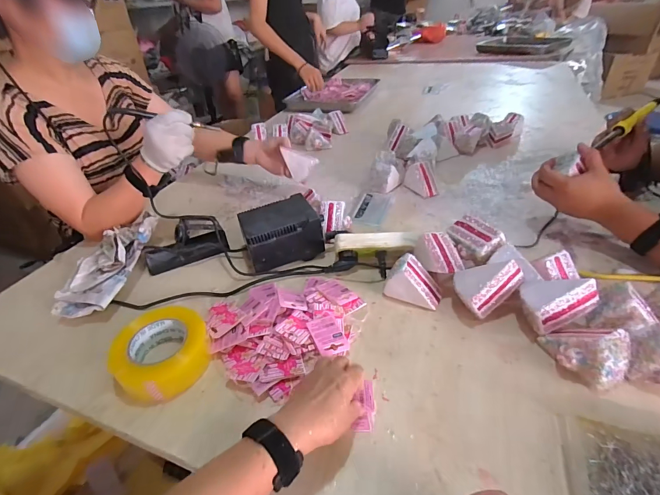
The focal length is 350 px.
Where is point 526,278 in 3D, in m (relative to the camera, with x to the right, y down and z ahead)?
(0.293, 0.048, 0.543)

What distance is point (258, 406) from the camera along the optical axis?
1.434ft

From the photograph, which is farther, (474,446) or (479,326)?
(479,326)

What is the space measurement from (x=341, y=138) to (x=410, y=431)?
3.537ft

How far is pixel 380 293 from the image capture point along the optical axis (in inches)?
23.80

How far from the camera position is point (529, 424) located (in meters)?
0.418

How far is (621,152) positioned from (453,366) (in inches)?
26.44

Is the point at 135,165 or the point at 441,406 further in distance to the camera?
the point at 135,165

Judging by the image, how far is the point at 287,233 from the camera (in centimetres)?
63.9

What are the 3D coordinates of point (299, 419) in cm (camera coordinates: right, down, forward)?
(-3.1, 17.1, 33.5)

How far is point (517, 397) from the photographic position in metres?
0.447

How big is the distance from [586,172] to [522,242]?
0.509 ft

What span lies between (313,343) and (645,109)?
0.867 meters

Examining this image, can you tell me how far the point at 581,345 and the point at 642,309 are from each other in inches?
4.52

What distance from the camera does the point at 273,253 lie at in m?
0.645

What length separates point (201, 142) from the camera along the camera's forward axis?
37.52 inches

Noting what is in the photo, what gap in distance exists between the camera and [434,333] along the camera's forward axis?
523mm

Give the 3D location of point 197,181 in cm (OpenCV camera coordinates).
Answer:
(-40.9, -20.1, 105.6)

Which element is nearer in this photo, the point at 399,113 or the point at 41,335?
the point at 41,335

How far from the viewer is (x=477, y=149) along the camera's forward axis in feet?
3.785

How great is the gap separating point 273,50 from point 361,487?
1.880 m

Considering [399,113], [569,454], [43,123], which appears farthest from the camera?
[399,113]

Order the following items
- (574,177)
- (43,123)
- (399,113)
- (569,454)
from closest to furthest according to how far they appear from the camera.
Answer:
(569,454) < (574,177) < (43,123) < (399,113)
